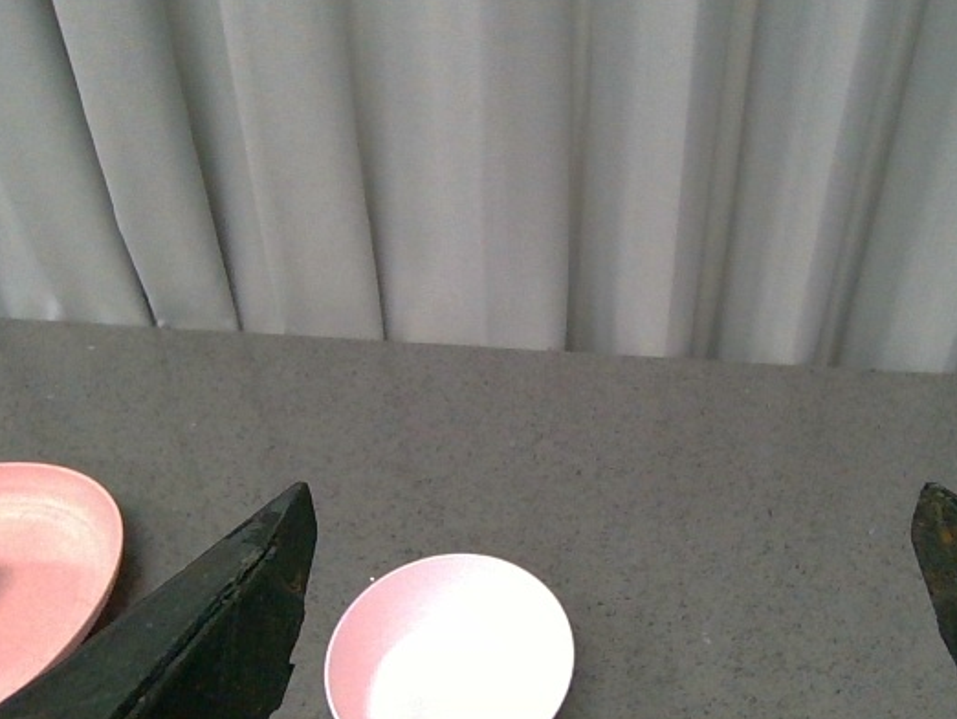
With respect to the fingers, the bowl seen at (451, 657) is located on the left.
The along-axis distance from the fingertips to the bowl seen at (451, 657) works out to 18.8 cm.
